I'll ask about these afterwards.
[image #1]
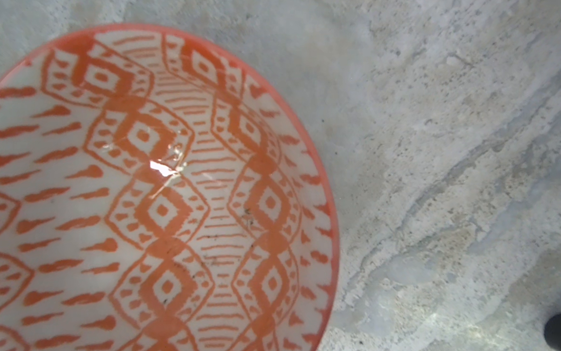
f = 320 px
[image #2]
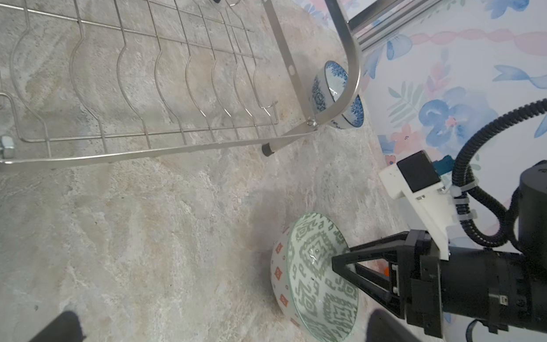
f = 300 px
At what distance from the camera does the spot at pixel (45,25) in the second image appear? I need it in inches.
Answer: 8.6 inches
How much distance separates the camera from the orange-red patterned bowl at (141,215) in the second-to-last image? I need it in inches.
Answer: 5.5 inches
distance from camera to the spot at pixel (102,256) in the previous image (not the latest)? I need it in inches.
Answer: 5.3 inches
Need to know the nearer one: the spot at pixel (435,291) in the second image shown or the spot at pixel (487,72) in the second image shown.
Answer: the spot at pixel (435,291) in the second image shown
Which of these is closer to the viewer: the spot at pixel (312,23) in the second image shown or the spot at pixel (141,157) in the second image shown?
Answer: the spot at pixel (141,157) in the second image shown
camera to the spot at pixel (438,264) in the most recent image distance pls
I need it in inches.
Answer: 11.2 inches
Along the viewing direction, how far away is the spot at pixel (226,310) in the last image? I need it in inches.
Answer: 11.1 inches
